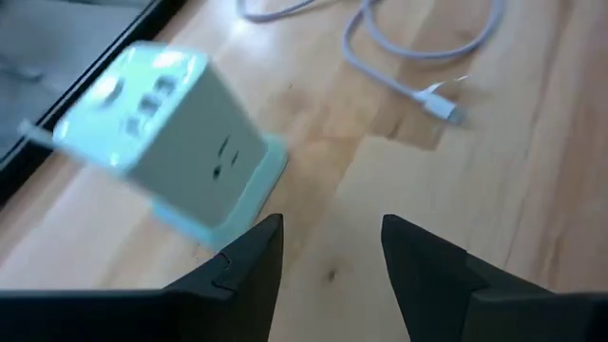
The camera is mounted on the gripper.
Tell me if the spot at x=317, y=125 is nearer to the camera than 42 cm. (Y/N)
Y

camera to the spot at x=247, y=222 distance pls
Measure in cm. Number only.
18.5

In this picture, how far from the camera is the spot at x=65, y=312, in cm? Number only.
3.3

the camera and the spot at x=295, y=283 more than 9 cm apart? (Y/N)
Y

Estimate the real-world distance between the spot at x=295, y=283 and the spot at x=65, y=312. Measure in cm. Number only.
14.1

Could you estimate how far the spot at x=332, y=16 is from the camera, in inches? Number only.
10.4

